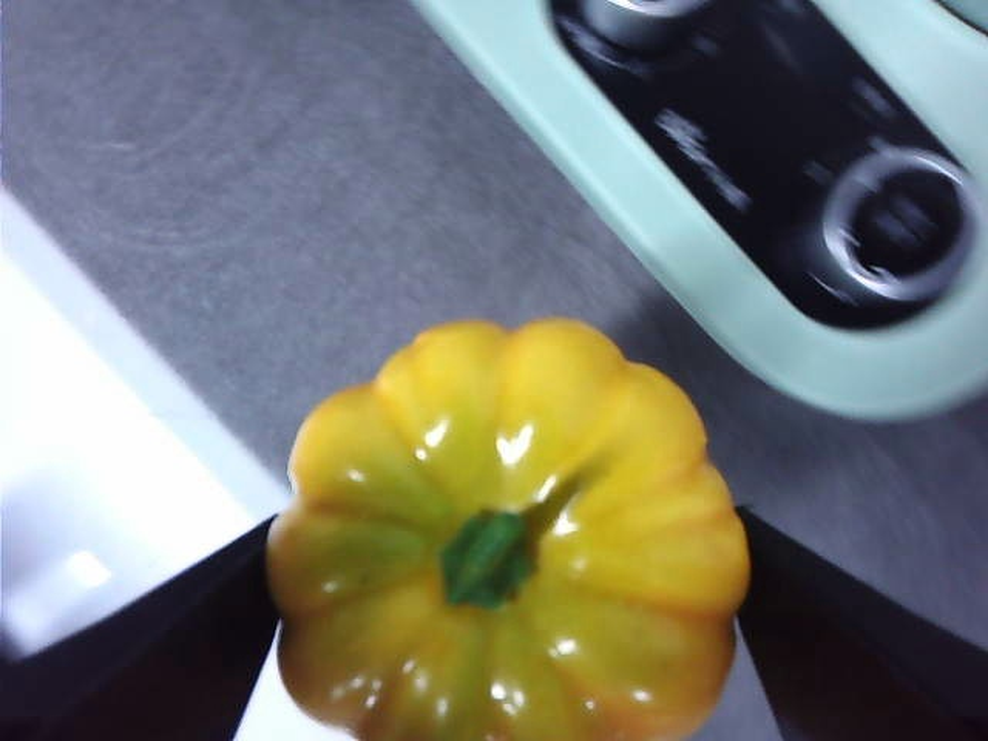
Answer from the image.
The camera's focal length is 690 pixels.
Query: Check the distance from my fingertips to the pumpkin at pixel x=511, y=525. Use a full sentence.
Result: The straight-line distance between the gripper tips and the pumpkin at pixel x=511, y=525 is 3.3 cm.
